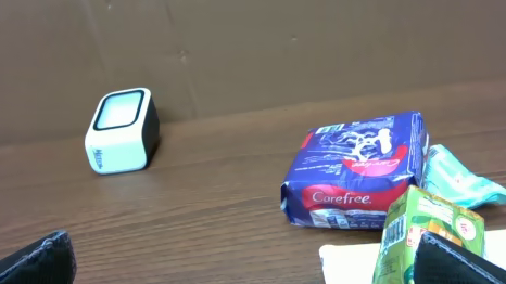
> On screen, is the green packet @ (420,211) positioned down or up compared with the purple Carefree pack?
down
> Move the teal packet @ (452,182), not the camera: which way, horizontally, gets it centred in the image?
left
> Is a gripper opening of 11 inches too small to fit around the purple Carefree pack? Answer yes or no.
no
> Quick one: in the image, is the purple Carefree pack right of the teal packet @ (452,182) or left of it?
left
> what's the camera-frame offset from the teal packet @ (452,182) to the green packet @ (420,211) (left/right, up/down, forward/back)? Measure in inches.
left: 3.2 inches, down: 0.1 inches and back: 3.9 inches
